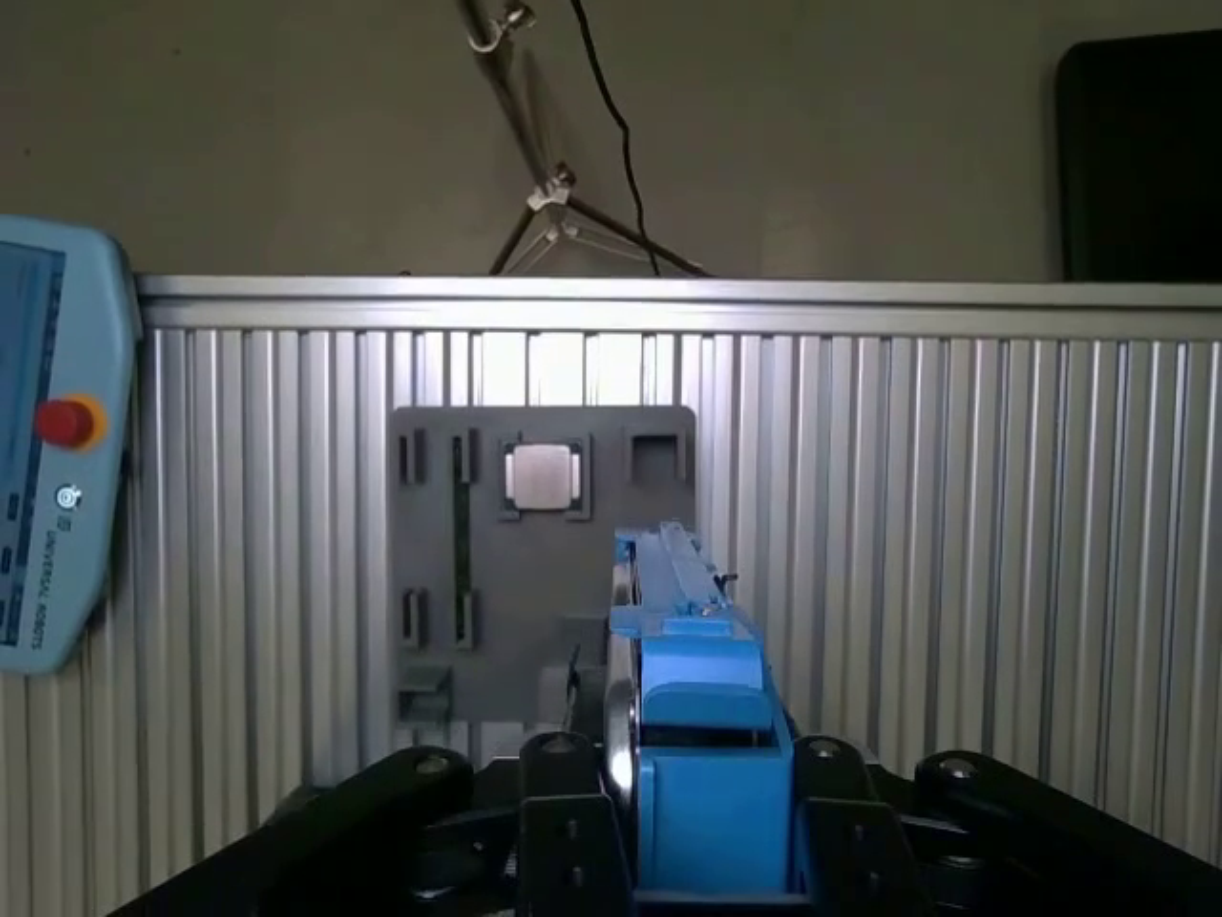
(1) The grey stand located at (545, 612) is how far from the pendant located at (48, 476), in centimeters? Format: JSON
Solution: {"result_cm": 33.3}
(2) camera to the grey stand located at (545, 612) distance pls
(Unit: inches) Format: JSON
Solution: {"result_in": 20.1}
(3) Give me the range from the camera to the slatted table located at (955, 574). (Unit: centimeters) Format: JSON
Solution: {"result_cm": 51.0}
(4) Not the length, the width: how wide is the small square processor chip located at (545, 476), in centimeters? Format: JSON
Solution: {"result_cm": 4.7}
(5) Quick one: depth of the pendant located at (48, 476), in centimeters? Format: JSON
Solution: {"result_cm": 48.2}
